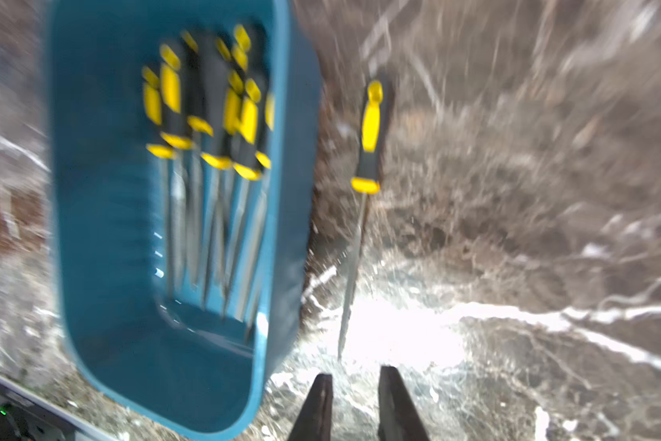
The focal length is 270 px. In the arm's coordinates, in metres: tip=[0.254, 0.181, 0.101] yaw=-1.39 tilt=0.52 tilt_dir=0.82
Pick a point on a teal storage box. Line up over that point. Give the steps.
Teal storage box: at (174, 364)
Where the gripper would land: (391, 312)
Gap right in the picture ≈ -0.154 m
Gap up in the picture ≈ -0.043 m
Picture right, in the arm's axes = (cos(yaw), sin(yaw)) = (cos(-1.39), sin(-1.39)) = (0.180, -0.984)
Picture up, in the arm's axes = (-sin(yaw), cos(yaw)) = (0.984, 0.180)
Move = gap right × picture right + gap up × picture up = -0.154 × (0.180, -0.984) + (-0.043) × (0.984, 0.180) = (-0.070, 0.144) m
New position = tip + move = (0.254, 0.181) + (-0.070, 0.144) = (0.184, 0.325) m
Distance to move = √((-0.070)² + 0.144²) = 0.160 m
Lined up to begin with (within 0.02 m)? 0.160 ≥ 0.02, so no
